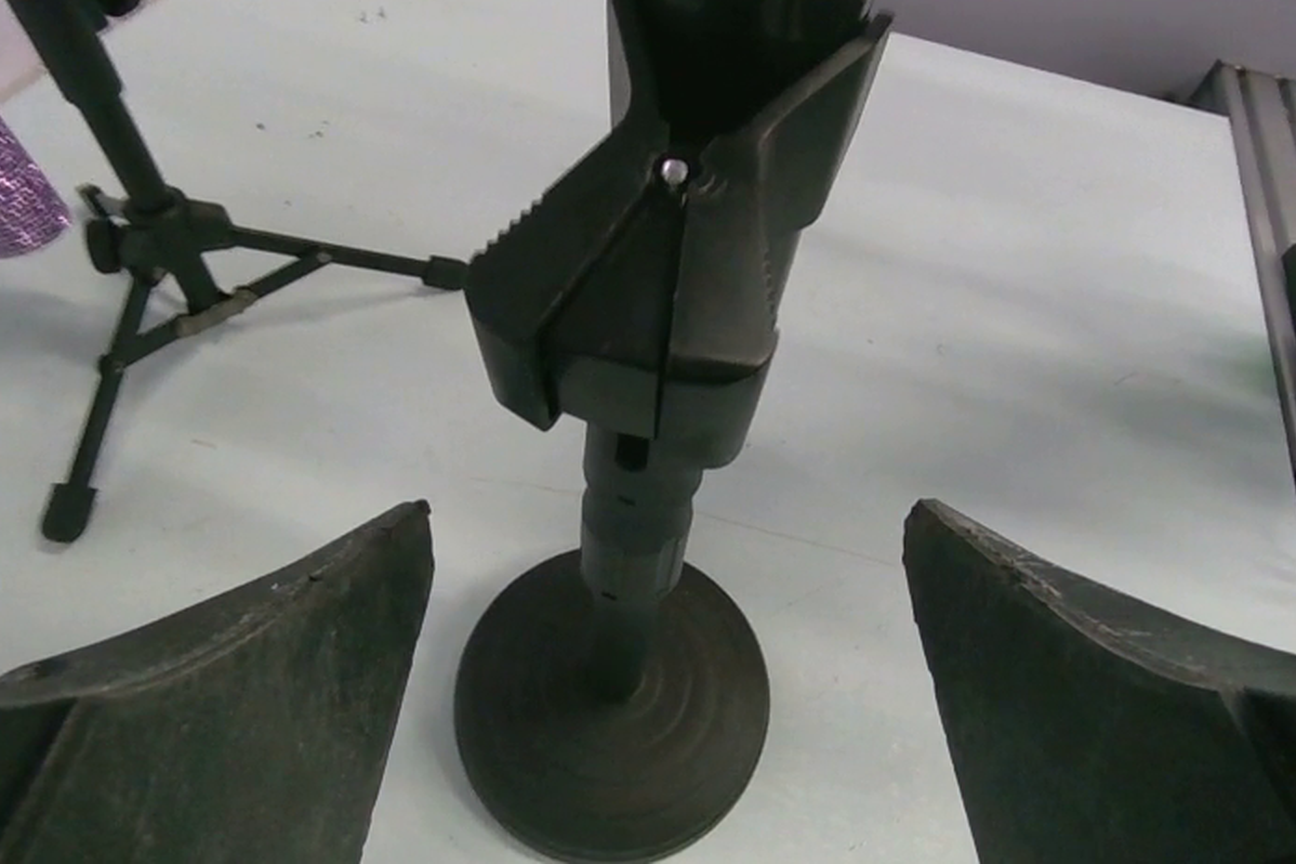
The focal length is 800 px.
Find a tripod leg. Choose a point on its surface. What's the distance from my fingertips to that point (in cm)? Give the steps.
Where the fingertips would meet: pixel (668, 521), depth ~ 14.9 cm
Tripod leg: pixel (66, 519), depth ~ 29.3 cm
Ahead = object depth - fingertip depth = 29.3 - 14.9 = 14.4 cm
Right of the fingertips ~ -22.5 cm
Down from the fingertips ~ 1.8 cm
Total distance = sqrt(ahead**2 + right**2 + down**2) = sqrt(14.4**2 + (-22.5)**2 + 1.8**2) = 26.8 cm
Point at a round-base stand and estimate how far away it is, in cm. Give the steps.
Position in the image: (608, 781)
Opposite edges: (457, 689), (764, 733)
Span in pixels = sqrt((764 - 457)**2 + (733 - 689)**2) = 310 px
Actual span ~ 10.7 cm
Depth = focal length * actual span / span in pixels = 800 * 10.7 / 310 = 27.6 cm
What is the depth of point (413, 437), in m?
0.341
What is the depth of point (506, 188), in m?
0.440
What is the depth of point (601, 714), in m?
0.269
